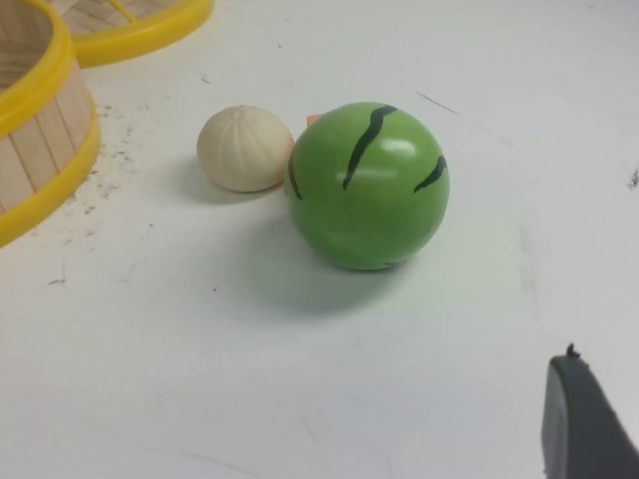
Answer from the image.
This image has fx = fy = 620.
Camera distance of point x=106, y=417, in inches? approximately 9.7 inches
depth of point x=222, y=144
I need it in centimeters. approximately 32.7 centimeters
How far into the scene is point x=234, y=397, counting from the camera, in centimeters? approximately 25.0 centimeters
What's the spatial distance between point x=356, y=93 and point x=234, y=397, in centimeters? approximately 24.8 centimeters
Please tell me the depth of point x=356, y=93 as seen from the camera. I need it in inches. approximately 16.8 inches
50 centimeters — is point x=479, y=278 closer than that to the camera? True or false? true
